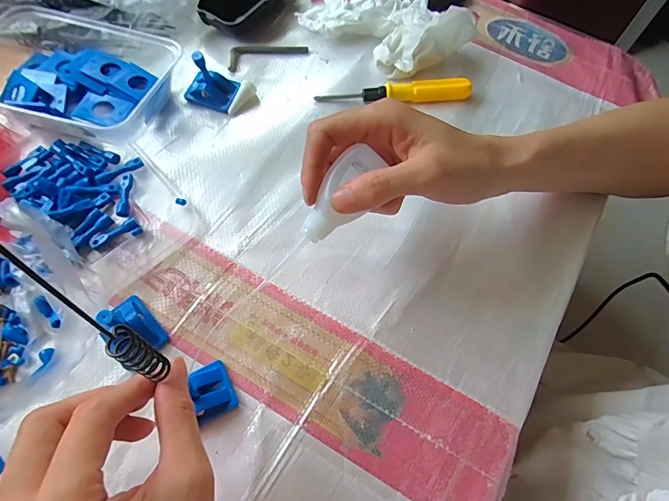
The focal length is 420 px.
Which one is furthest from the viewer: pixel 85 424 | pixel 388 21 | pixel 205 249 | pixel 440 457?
pixel 388 21

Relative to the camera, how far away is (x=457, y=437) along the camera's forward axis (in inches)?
10.70

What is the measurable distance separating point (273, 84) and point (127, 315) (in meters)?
0.246

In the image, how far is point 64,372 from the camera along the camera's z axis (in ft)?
0.952

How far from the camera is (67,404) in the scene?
0.645ft

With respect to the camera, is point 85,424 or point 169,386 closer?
point 85,424

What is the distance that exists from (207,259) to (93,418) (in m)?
0.160

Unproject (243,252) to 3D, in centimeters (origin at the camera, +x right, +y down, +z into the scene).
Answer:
(-7.1, 0.1, 33.1)

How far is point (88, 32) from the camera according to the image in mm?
400

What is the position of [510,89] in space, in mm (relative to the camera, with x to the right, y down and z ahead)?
(175, -160, 409)

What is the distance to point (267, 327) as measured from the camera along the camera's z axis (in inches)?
12.04

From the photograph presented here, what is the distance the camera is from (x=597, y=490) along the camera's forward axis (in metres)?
0.320

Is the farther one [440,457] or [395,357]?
[395,357]

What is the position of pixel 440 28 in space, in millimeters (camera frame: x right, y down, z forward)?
(102, -211, 394)

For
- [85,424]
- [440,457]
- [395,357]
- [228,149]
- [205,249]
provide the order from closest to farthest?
[85,424] < [440,457] < [395,357] < [205,249] < [228,149]

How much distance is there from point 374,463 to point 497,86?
360 millimetres

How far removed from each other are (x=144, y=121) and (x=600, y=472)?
48.0 centimetres

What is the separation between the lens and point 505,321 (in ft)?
1.032

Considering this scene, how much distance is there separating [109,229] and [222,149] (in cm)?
11.1

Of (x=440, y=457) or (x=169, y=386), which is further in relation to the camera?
(x=440, y=457)

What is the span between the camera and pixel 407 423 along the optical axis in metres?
0.276

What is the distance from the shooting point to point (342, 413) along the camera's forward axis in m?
0.280

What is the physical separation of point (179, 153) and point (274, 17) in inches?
7.80
